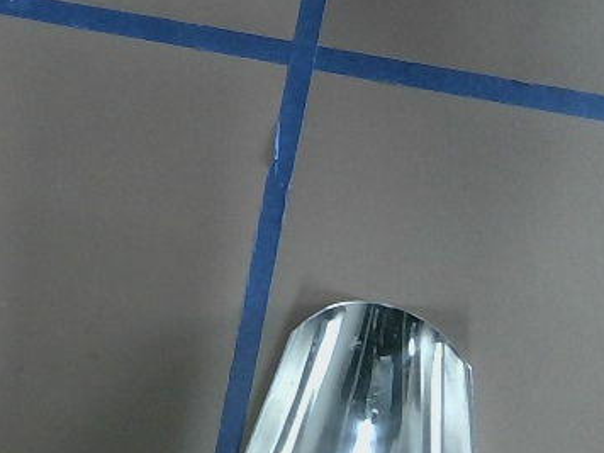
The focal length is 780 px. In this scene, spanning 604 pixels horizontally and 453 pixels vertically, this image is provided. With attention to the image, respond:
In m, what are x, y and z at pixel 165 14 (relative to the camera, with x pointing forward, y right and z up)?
(0.317, -0.056, 0.087)

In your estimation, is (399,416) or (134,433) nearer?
(399,416)

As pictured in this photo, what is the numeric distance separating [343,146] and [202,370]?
10.9 cm

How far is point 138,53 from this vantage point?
31.8 centimetres

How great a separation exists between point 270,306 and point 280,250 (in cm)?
2.4

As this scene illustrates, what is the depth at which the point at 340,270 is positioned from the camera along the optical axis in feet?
1.059

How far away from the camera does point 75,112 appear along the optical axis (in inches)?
12.62

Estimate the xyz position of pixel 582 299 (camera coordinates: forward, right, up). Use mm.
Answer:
(322, 113, -29)

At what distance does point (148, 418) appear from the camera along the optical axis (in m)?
0.328

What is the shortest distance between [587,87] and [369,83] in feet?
0.285

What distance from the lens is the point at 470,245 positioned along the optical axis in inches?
12.65

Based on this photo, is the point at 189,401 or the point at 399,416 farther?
the point at 189,401

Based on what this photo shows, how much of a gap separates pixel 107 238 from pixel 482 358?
0.530 feet

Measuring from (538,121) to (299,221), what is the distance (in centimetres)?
10.4

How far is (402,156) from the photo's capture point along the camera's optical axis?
31.9 cm

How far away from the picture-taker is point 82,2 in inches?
12.49

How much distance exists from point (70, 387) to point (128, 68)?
13.5 cm

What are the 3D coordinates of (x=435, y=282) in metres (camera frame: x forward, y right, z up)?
(0.323, 0.054, -0.023)

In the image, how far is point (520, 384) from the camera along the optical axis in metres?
0.325

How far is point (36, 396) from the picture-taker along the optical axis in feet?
1.078
